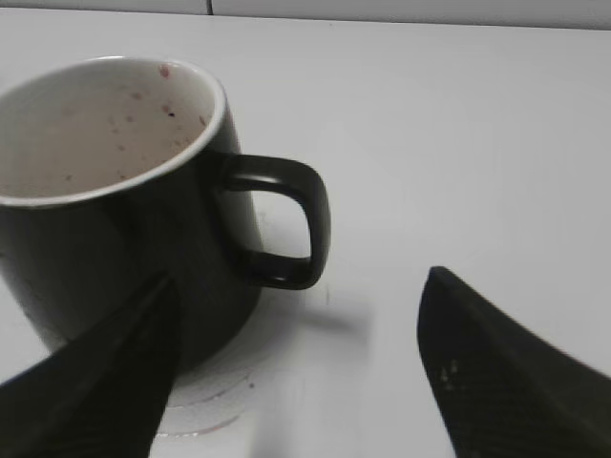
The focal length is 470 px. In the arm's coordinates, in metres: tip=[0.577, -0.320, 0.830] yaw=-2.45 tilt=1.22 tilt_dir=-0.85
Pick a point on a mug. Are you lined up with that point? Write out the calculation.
Mug: pixel (138, 193)
Going straight down, the gripper lands at: (312, 409)
Error right in the image ≈ -0.040 m
Error up in the image ≈ 0.020 m
Image right, in the arm's axes = (cos(yaw), sin(yaw)) = (cos(-2.45), sin(-2.45)) = (-0.770, -0.638)
Image up, in the arm's axes = (-sin(yaw), cos(yaw)) = (0.638, -0.770)
Move = error right × image right + error up × image up = -0.040 × (-0.770, -0.638) + 0.020 × (0.638, -0.770) = (0.044, 0.010) m
New position = tip + move = (0.577, -0.320) + (0.044, 0.010) = (0.621, -0.310) m
Length of the move = √(0.044² + 0.010²) = 0.045 m
Lined up (within 0.02 m)? 0.045 ≥ 0.02, so no
